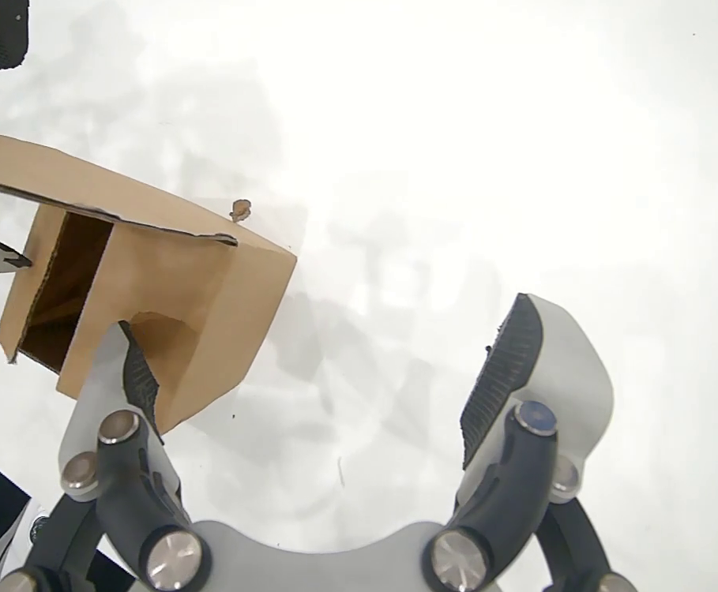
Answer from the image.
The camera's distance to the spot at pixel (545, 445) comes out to 3 inches.
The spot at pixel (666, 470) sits 8 inches from the camera.
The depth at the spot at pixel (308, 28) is 8 inches.
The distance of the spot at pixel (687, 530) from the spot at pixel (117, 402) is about 11 inches.
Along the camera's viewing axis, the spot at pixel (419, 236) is 8 inches out.
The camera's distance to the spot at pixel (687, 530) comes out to 8 inches.
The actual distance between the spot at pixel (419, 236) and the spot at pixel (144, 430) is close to 6 inches.
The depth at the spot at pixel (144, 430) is 3 inches.
